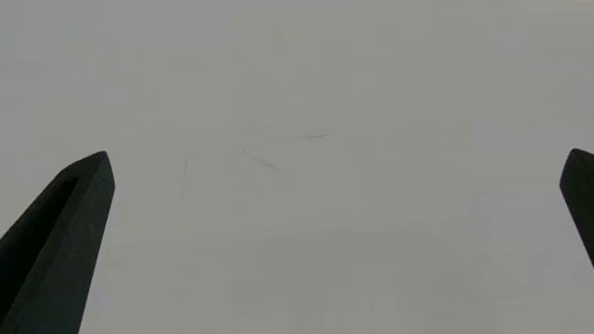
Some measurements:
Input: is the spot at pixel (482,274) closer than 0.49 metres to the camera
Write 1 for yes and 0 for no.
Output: 1
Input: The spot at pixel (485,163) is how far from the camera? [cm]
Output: 30.8 centimetres
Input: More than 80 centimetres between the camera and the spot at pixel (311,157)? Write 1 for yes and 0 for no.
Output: 0
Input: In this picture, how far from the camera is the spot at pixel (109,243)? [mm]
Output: 279 millimetres
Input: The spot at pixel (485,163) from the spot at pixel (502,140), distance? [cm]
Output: 2.2 centimetres
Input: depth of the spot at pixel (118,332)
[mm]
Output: 239 millimetres
